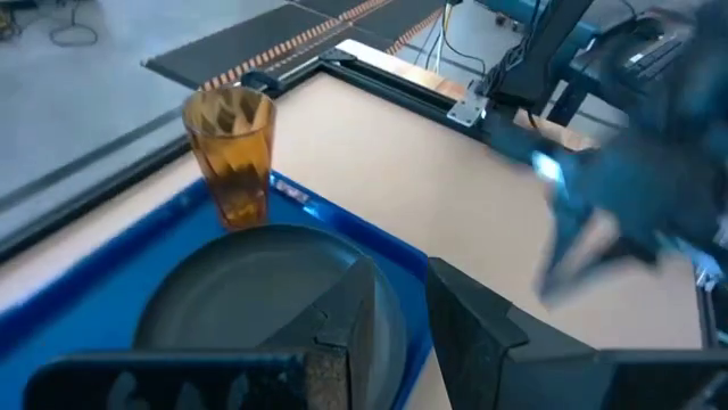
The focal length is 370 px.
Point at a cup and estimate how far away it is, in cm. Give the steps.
Location: (229, 114)
Endpoints: (196, 158), (271, 158)
Span in the image = 271 - 196 = 75 px
True span ≈ 7.6 cm
Depth = focal length * true span / span in the image = 370 * 7.6 / 75 = 37.5 cm
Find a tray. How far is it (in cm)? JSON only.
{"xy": [80, 317], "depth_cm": 37.1}
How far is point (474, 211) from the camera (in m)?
0.620
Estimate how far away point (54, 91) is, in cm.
191.8
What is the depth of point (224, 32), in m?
2.678
